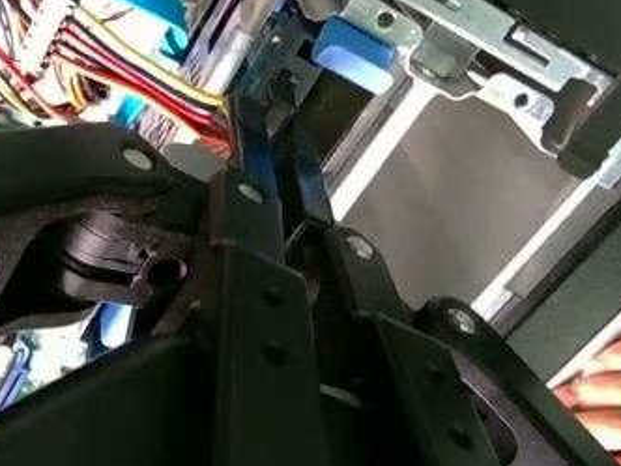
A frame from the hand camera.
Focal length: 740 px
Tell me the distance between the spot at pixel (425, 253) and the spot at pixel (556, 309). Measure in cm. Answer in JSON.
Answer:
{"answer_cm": 7.8}
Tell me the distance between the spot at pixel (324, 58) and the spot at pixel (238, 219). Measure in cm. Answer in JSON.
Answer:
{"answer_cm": 5.4}
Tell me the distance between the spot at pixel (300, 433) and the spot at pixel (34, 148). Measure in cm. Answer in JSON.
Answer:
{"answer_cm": 5.2}
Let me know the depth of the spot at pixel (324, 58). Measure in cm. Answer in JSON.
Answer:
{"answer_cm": 15.0}
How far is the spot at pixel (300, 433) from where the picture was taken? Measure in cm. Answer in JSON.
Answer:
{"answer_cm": 7.6}
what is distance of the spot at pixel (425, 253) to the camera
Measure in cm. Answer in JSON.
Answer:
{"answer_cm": 25.3}
